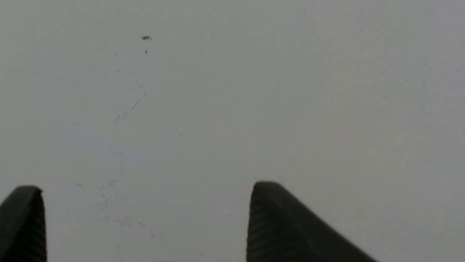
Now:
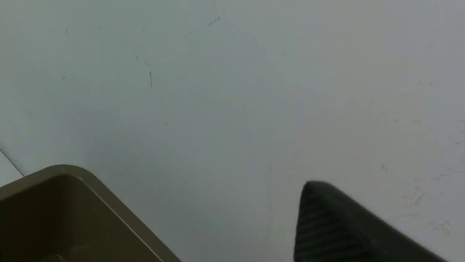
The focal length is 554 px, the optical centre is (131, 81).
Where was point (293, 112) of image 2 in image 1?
[12, 155]
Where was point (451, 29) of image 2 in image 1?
[86, 69]
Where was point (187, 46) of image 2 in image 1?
out of view
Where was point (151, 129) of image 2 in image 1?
out of view
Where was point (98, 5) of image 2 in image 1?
out of view
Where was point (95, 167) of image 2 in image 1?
out of view
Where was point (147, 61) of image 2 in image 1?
out of view
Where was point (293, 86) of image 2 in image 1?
[7, 133]
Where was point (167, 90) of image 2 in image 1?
out of view
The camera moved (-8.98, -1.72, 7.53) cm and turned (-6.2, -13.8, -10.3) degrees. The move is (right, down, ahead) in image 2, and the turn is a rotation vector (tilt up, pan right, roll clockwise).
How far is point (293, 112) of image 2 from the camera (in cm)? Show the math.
Match in image 1: (12, 155)
Lens distortion: small
With the camera's turn undone = (12, 155) rotated by (6.2, 13.8, 10.3) degrees = (141, 84)
Parallax in x = 141 − 293 = -152 px
Pixels from centre = 141 − 131 = 10 px
Depth = (focal length × move right − pixels from centre × move ahead) / parallax = (554 × (-8.98) − 10 × 7.53) / (-152) = (-4974.92 − 75.3) / (-152) = -5050.22 / (-152) = 33.2 cm
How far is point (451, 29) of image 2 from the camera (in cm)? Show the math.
Match in image 1: (86, 69)
Lens distortion: small
With the camera's turn undone = (86, 69) rotated by (6.2, 13.8, 10.3) degrees = (228, 12)
Parallax in x = 228 − 451 = -223 px
Pixels from centre = 228 − 131 = 97 px
Depth = (focal length × move right − pixels from centre × move ahead) / parallax = (554 × (-8.98) − 97 × 7.53) / (-223) = (-4974.92 − 730.41) / (-223) = -5705.33 / (-223) = 25.6 cm
